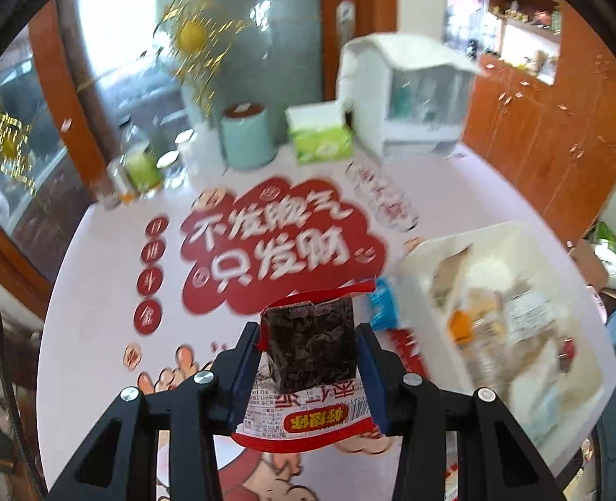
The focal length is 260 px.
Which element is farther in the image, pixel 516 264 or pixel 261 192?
pixel 261 192

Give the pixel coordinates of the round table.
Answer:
[97, 274]

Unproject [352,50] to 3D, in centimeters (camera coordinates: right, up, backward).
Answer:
(9.6, 43.2, -42.5)

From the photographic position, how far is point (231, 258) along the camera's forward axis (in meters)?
0.392

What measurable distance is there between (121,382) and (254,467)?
219 mm

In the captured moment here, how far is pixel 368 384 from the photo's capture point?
8.6 cm

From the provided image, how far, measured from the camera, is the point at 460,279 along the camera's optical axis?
0.869ft

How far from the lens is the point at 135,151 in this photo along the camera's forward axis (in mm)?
443

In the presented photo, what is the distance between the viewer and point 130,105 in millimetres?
428

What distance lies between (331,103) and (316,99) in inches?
3.44

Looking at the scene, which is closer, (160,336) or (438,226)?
(160,336)

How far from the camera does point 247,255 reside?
0.395 metres

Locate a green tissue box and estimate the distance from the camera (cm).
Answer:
(318, 142), 52.1 cm

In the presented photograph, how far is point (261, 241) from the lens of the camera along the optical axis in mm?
411

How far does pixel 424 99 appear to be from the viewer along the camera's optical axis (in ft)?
1.446

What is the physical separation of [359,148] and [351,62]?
8.67 inches

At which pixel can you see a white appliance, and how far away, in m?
(410,103), 0.440 m

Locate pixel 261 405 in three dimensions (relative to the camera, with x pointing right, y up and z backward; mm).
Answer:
(-20, -69, -98)

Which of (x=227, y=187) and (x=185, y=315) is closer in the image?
(x=185, y=315)

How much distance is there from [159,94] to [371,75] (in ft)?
1.541

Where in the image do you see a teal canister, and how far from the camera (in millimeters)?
(246, 136), 489 millimeters
